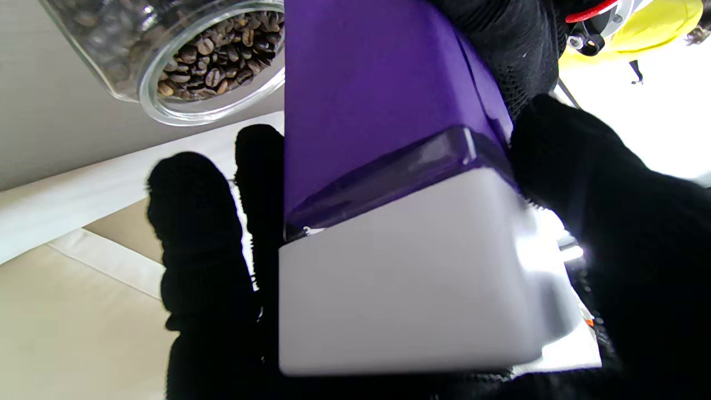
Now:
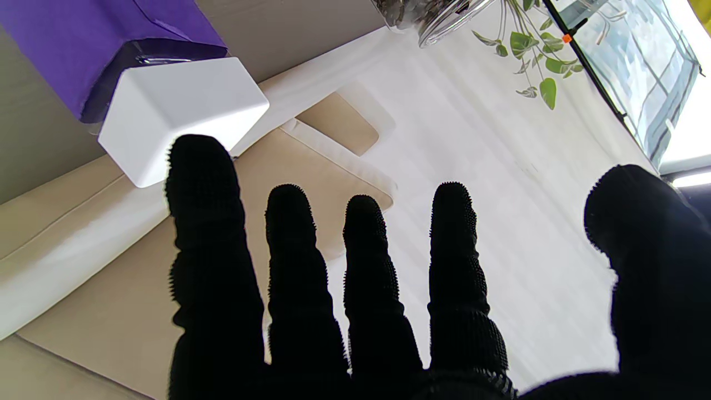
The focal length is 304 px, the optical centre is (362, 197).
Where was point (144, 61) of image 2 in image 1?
moved
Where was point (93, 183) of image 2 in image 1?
out of view
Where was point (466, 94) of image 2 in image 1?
hidden
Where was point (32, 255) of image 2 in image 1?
out of view
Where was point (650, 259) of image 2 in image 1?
on the gripper
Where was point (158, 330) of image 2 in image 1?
out of view
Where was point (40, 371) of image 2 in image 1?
out of view
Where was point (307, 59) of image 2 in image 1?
[121, 153]
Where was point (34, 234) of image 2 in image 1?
out of view
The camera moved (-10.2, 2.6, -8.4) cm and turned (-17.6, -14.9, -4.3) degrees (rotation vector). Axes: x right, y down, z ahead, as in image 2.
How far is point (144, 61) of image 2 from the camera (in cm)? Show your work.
Match in image 1: it moved, so can't triangulate
Estimated depth: about 12.4 cm
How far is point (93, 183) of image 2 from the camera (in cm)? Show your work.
Match in image 1: out of view, so can't triangulate
Estimated depth: about 38.2 cm
